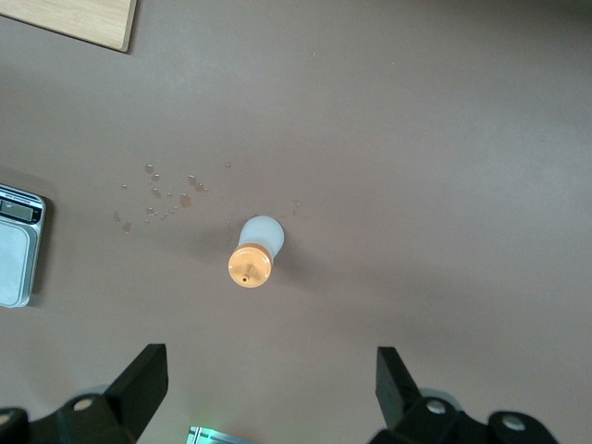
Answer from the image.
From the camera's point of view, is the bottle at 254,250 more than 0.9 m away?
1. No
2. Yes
1.
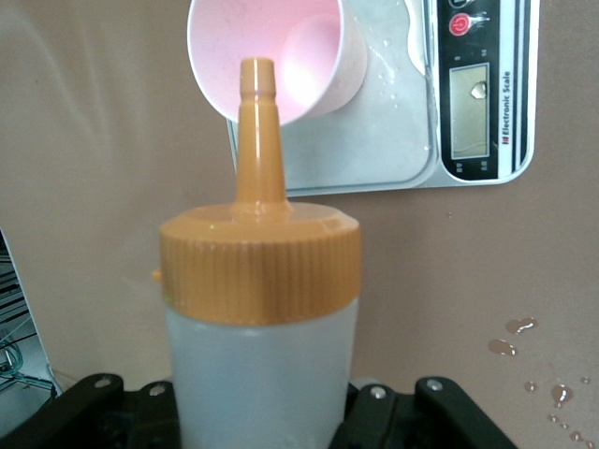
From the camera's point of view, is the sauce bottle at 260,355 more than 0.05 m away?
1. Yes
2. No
1.
